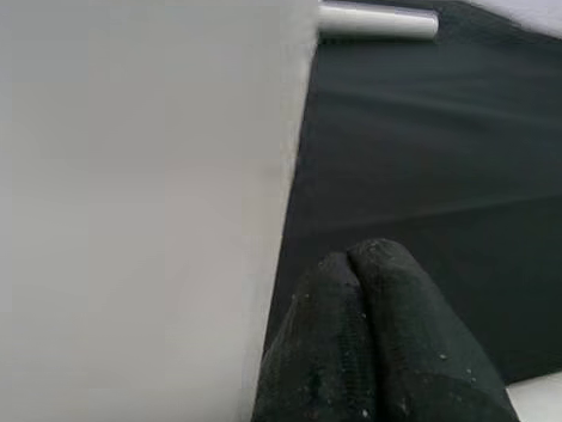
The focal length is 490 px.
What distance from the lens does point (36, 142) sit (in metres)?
0.079

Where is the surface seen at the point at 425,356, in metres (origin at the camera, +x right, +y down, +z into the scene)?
(0.018, 0.019, 0.061)

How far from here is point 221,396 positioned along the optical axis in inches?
2.54

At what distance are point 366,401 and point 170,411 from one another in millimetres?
25

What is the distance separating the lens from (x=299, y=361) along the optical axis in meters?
0.062

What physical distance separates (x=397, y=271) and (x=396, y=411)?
0.075 feet

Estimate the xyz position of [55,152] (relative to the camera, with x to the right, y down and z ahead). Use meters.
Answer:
(-0.035, -0.009, 0.079)

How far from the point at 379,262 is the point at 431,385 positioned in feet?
0.079

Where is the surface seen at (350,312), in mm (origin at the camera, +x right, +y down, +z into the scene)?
(10, 14, 68)

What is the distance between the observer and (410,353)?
0.206 ft

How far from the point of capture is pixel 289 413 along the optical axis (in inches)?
2.24

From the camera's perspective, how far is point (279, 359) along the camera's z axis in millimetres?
64

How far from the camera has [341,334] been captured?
6.5cm

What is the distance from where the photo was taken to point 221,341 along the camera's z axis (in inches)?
2.70

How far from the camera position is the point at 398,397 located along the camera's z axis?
59 mm

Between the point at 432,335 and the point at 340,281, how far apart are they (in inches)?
0.67
